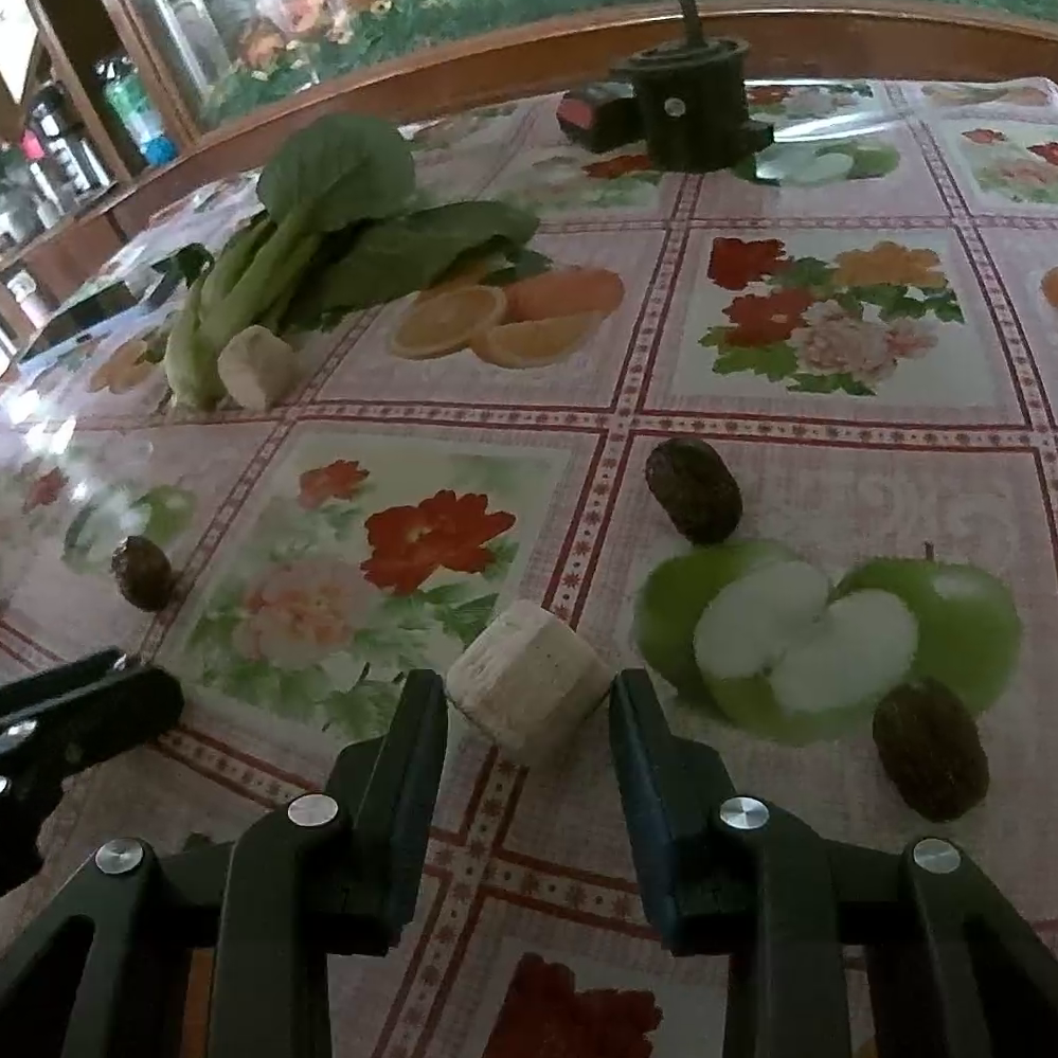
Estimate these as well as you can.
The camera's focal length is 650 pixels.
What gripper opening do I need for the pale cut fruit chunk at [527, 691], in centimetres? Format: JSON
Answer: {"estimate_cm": 2.6}
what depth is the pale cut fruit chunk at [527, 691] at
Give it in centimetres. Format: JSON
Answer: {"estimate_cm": 11.1}
